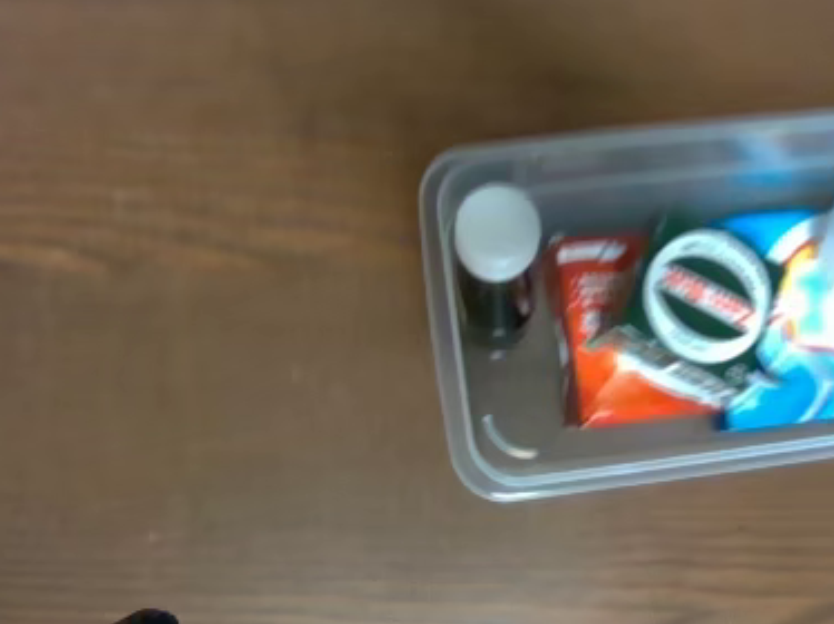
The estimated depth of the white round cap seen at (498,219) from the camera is 247 millimetres.
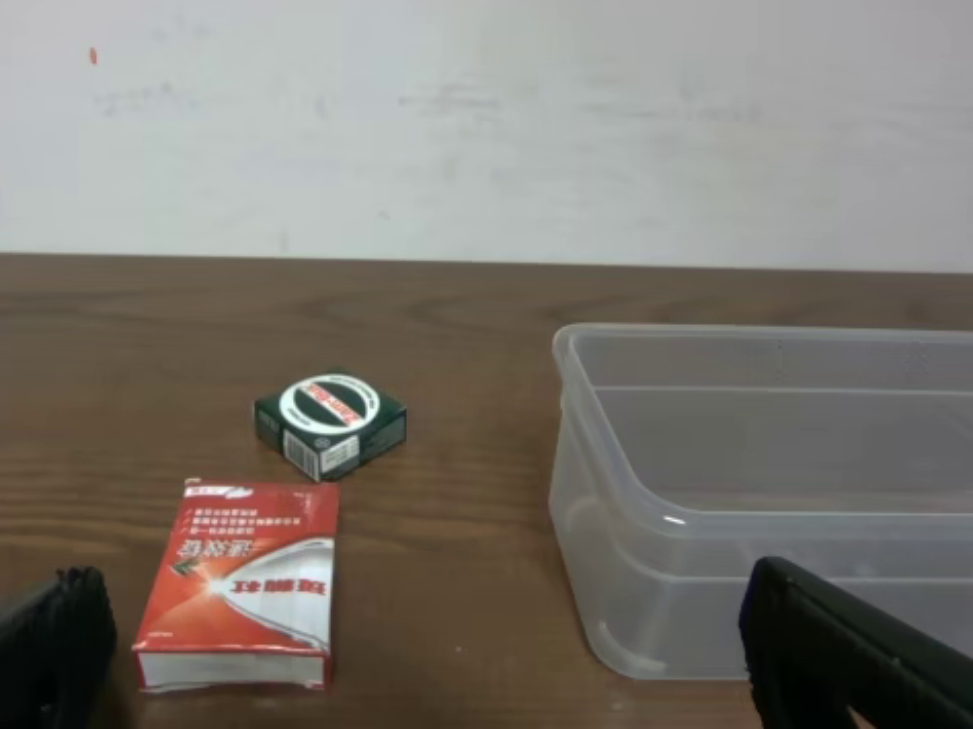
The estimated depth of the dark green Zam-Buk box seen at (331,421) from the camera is 363 millimetres.
